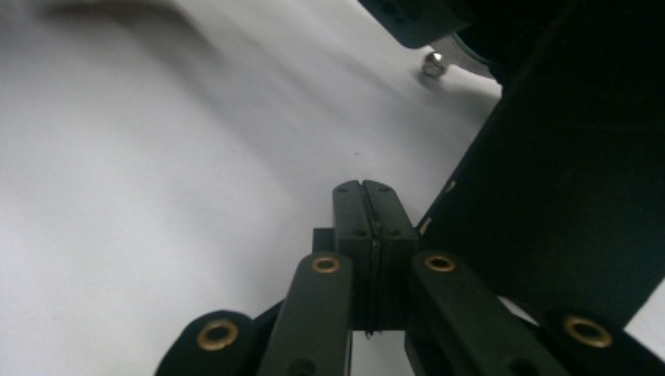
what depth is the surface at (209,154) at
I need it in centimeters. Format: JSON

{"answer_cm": 12.4}

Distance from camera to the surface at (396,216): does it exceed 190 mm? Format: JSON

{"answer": false}

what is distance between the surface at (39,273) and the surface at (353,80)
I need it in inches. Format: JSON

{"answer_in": 5.2}

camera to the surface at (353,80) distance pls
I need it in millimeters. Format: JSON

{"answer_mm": 154}

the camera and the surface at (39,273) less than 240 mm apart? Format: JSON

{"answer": true}

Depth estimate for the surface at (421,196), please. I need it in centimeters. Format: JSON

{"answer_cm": 11.2}

